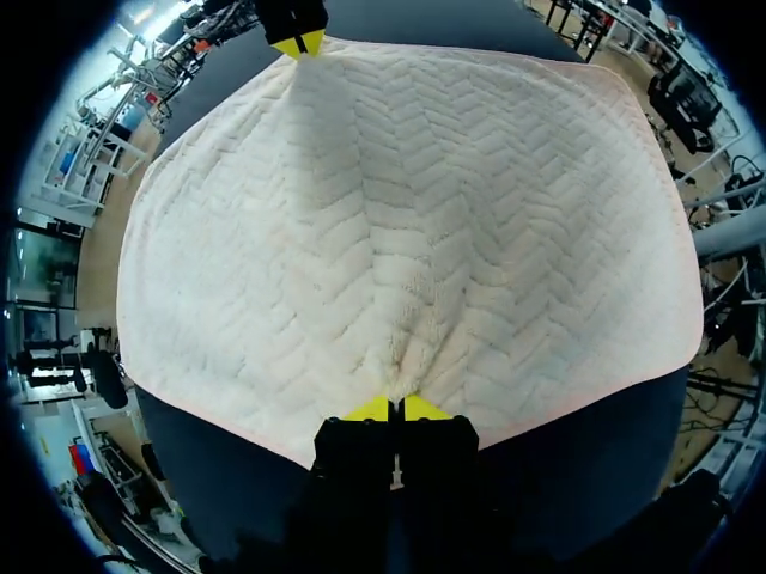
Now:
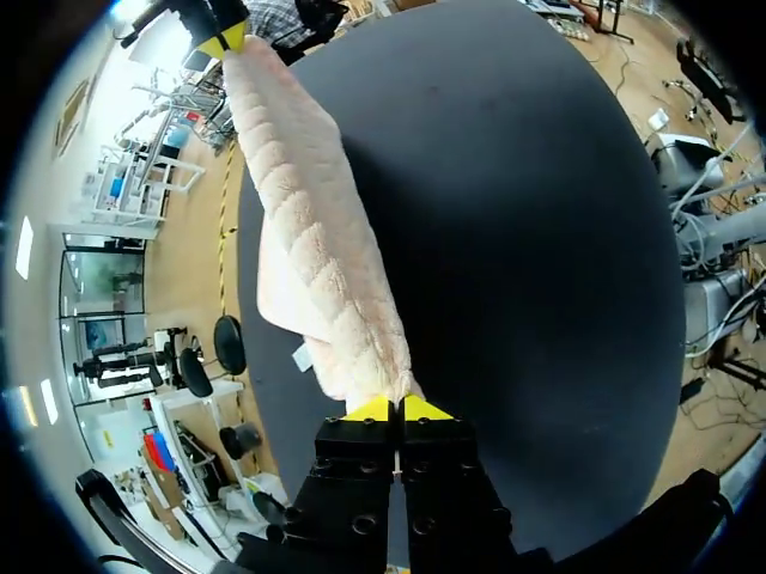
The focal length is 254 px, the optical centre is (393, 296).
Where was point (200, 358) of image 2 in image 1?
[119, 364]
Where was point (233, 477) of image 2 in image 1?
[162, 498]
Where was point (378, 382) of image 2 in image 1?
moved
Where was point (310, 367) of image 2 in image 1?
[188, 384]
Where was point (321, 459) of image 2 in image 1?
on the gripper
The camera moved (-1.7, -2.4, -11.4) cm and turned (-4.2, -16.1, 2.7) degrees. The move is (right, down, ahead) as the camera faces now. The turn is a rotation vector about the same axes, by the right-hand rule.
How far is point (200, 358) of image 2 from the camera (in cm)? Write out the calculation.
In image 1: (119, 364)
Lens distortion: too large to triangulate
Depth by eye ≈ 192.0 cm
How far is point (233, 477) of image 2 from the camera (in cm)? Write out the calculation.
In image 1: (162, 498)
Lens distortion: too large to triangulate
Depth by eye ≈ 189.6 cm
